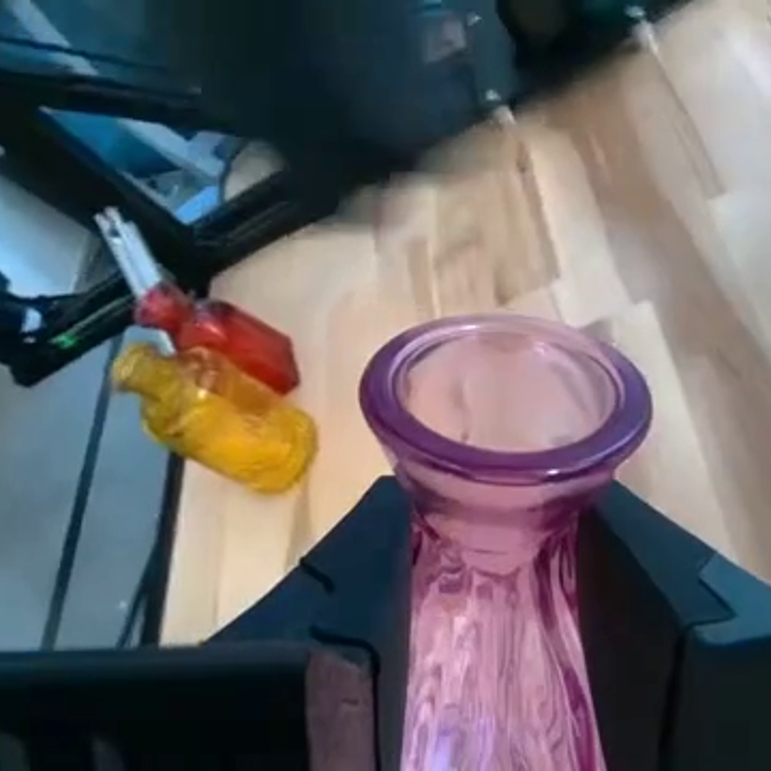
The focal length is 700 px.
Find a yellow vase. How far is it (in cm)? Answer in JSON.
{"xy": [215, 414], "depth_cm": 40.8}
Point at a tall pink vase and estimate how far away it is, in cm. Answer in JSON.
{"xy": [504, 403], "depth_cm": 10.0}
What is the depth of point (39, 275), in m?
3.009
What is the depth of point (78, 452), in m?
2.370
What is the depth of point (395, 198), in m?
0.548
